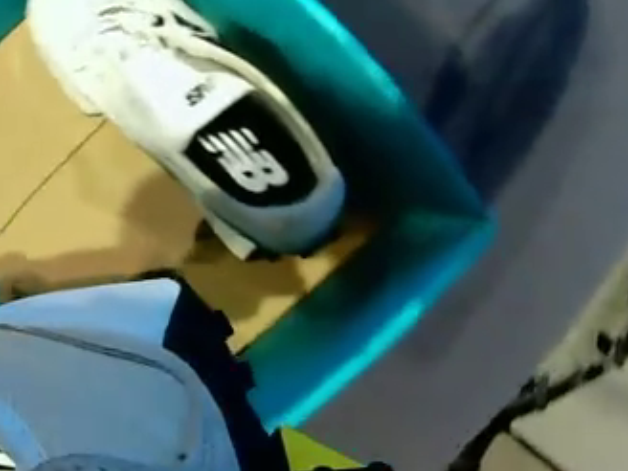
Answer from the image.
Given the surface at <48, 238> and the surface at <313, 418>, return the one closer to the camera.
The surface at <48, 238>.
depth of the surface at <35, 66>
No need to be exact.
Roughly 26 centimeters.
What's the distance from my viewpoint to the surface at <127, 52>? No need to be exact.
Roughly 20 centimeters.
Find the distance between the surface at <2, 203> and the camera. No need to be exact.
Roughly 26 centimeters.
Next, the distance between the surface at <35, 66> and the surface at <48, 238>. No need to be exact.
Roughly 15 centimeters.
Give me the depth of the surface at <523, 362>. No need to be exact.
Roughly 37 centimeters.
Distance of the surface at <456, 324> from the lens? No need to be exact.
Roughly 35 centimeters.
